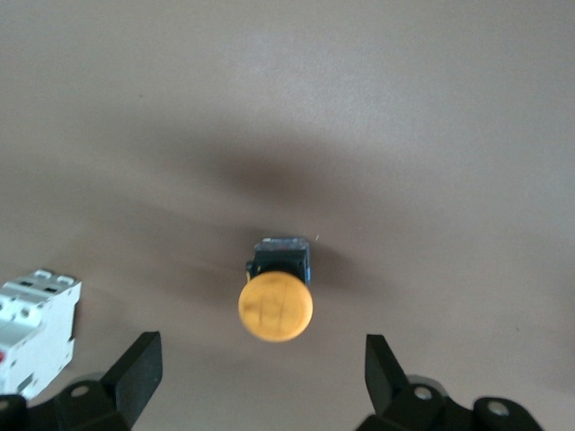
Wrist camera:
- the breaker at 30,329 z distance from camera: 222 mm
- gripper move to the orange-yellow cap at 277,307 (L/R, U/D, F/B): Right: 4 mm / up: 11 mm / forward: 18 mm
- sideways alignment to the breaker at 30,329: Left: 155 mm
